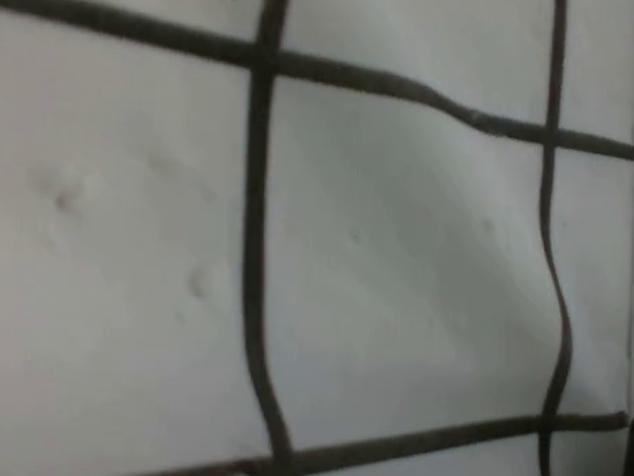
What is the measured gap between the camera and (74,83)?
8.4cm

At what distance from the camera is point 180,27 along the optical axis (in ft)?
0.293

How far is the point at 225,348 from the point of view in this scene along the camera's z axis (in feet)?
0.294

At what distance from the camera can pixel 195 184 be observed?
0.295 feet

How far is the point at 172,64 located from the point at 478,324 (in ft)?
0.168

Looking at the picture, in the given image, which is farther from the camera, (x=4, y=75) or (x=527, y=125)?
(x=527, y=125)

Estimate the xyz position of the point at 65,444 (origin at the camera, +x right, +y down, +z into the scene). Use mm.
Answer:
(-24, 20, 80)

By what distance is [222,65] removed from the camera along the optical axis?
9.2cm

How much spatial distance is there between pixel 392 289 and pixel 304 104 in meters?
0.025

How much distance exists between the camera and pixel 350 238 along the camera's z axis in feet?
0.329

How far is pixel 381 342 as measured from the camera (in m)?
0.099

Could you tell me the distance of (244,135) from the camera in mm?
93

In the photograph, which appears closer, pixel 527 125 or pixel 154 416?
pixel 154 416

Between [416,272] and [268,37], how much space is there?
0.113 ft

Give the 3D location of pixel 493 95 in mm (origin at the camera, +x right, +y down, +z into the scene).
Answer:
(25, -20, 114)

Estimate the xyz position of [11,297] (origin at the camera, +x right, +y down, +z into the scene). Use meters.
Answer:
(-0.029, 0.006, 0.080)

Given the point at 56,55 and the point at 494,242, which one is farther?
the point at 494,242

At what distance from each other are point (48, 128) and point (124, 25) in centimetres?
1.4

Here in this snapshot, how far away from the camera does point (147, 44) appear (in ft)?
0.288

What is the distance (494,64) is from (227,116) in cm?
4.3
